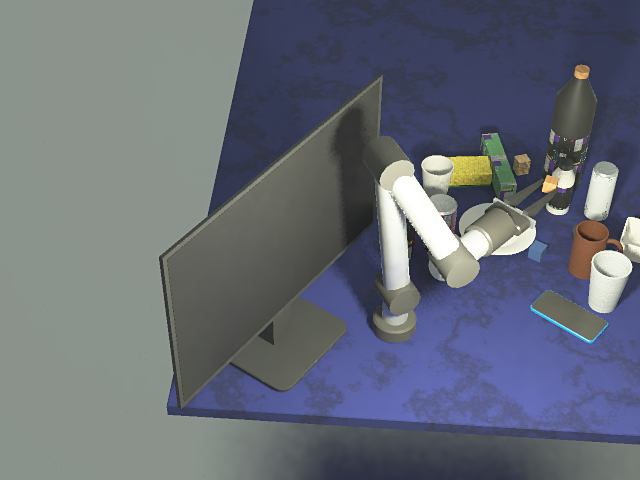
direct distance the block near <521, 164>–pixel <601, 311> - 0.4 m.
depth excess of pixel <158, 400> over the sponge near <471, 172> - 0.8 m.
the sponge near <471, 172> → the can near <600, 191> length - 0.3 m.
